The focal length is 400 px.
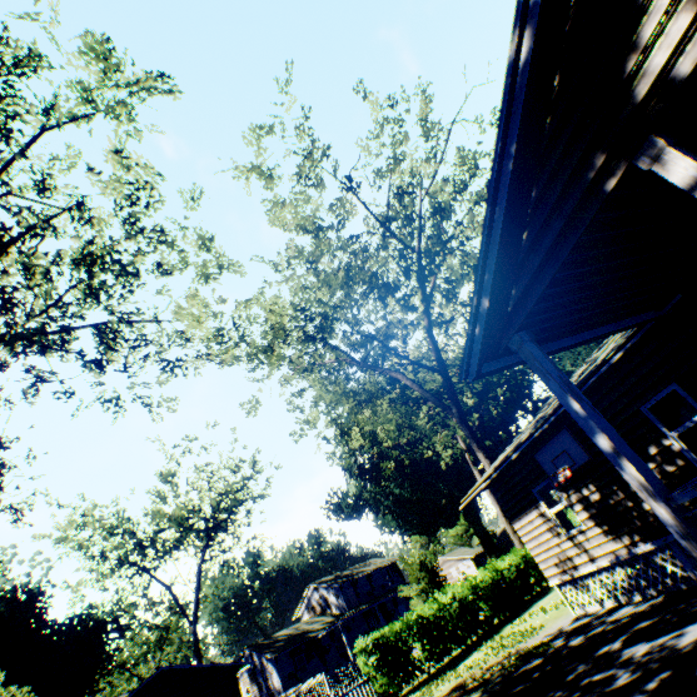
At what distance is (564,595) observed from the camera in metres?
12.5

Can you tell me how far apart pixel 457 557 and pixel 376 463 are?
2609 cm

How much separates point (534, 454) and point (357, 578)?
4473cm

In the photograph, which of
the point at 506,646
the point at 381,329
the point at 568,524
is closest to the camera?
the point at 506,646

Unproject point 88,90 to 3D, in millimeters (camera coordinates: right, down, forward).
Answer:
(-7776, -7694, 12560)

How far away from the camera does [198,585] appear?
45.0 metres

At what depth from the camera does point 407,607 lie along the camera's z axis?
161 feet

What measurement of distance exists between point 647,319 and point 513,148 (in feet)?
15.5

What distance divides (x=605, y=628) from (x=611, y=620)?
58 centimetres

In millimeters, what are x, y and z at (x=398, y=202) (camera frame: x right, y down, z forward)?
(2406, -6881, 19205)

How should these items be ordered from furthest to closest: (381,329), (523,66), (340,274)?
(381,329)
(340,274)
(523,66)

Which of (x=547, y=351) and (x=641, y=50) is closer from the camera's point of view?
(x=641, y=50)

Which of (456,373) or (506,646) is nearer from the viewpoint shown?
(506,646)

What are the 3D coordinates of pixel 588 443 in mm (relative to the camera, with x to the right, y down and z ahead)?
(6410, 2546, 10395)

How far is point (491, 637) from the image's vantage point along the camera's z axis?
15950 millimetres

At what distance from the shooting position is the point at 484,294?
16.3ft

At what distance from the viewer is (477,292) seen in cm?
495

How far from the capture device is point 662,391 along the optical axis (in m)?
8.44

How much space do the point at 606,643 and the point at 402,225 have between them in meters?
17.8

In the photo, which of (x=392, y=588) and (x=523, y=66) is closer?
(x=523, y=66)

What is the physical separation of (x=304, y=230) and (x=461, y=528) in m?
61.1

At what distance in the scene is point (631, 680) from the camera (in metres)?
6.05

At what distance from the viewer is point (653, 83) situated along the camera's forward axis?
3.36 metres
